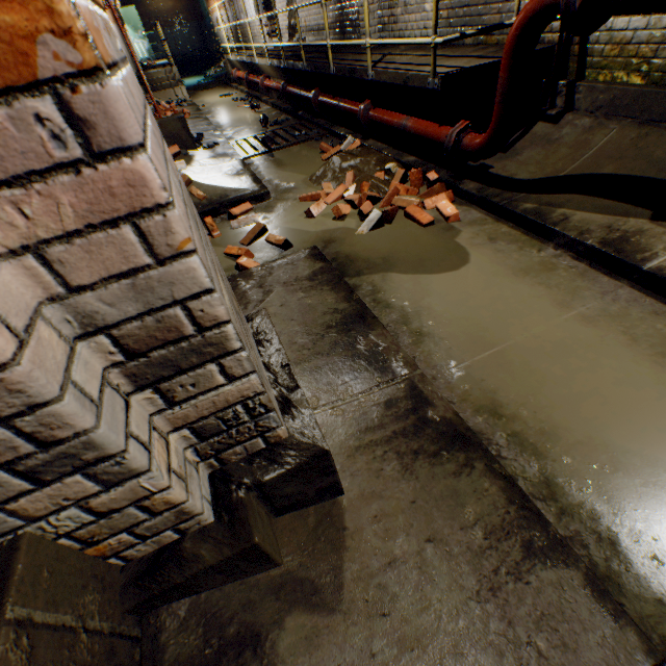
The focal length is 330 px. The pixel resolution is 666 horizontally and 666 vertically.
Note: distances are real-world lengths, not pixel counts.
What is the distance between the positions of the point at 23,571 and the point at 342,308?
1885 mm

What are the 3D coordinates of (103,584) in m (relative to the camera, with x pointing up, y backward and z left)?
(-0.64, -0.85, 0.59)

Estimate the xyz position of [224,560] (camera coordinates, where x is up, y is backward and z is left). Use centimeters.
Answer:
(-63, -93, 30)

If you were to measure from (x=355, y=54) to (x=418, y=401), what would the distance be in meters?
6.44

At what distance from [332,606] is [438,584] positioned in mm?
369

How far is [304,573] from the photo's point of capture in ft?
3.68

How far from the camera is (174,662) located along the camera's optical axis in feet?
2.85

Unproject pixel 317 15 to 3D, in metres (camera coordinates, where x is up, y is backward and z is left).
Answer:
(7.31, -7.65, 0.35)

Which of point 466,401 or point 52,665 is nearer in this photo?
point 52,665

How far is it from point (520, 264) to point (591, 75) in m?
2.37

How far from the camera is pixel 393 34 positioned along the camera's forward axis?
18.3ft

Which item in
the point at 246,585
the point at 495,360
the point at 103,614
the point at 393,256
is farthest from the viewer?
the point at 393,256

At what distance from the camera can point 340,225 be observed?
3.46 meters

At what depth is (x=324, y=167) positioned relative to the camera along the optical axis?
174 inches

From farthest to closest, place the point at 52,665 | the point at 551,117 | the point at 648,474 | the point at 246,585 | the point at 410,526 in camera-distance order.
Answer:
the point at 551,117, the point at 648,474, the point at 410,526, the point at 246,585, the point at 52,665

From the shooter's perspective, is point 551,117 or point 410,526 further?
point 551,117

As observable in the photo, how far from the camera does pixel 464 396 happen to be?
1.82m

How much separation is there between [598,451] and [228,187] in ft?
14.9

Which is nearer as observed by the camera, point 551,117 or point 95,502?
point 95,502

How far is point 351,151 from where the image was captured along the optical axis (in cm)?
479

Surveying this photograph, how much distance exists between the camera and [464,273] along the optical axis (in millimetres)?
2582

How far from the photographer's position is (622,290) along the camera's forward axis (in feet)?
7.20

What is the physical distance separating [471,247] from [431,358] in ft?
4.29
